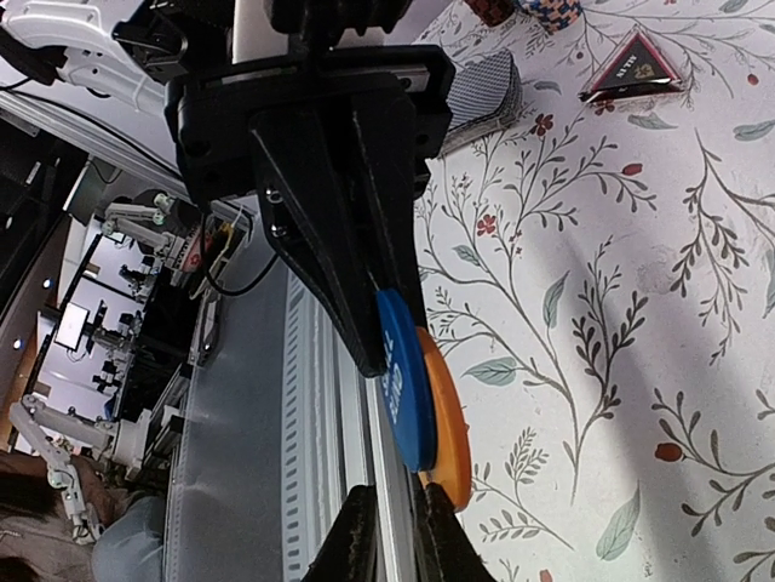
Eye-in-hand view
The gripper backs away from the poker chip at (x=451, y=472) by moving to the left.
Relative to the poker chip at (x=451, y=472), the blue disc at (x=407, y=393) is, in the camera's directions, 0.9 cm to the left, 1.6 cm up and 0.9 cm forward.
